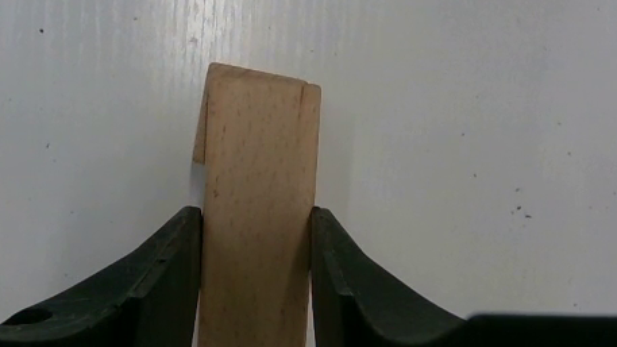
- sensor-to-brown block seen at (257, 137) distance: 14.2 cm
